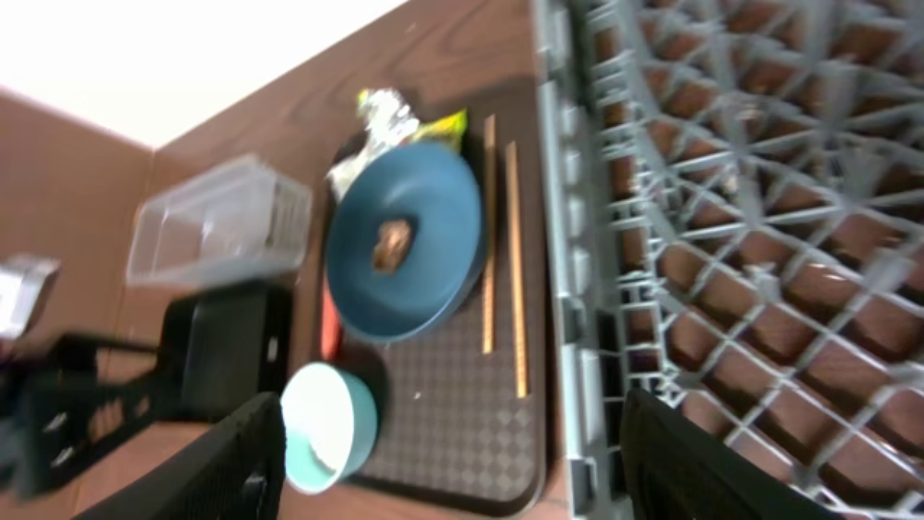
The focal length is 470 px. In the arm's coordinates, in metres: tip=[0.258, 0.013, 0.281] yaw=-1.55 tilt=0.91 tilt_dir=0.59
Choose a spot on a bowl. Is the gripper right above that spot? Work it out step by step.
Bowl: at (415, 188)
Going straight down, the gripper lands at: (698, 412)
Error right in the picture ≈ -0.248 m
Error up in the picture ≈ 0.229 m
Picture right, in the arm's axes = (cos(yaw), sin(yaw)) = (cos(-1.55), sin(-1.55)) = (0.021, -1.000)
Picture up, in the arm's axes = (-sin(yaw), cos(yaw)) = (1.000, 0.021)
Move = error right × picture right + error up × picture up = -0.248 × (0.021, -1.000) + 0.229 × (1.000, 0.021) = (0.224, 0.253) m
New position = tip + move = (0.258, 0.013) + (0.224, 0.253) = (0.482, 0.266) m
Distance to move = √(0.224² + 0.253²) = 0.338 m
Lined up (within 0.02 m)? 0.338 ≥ 0.02, so no
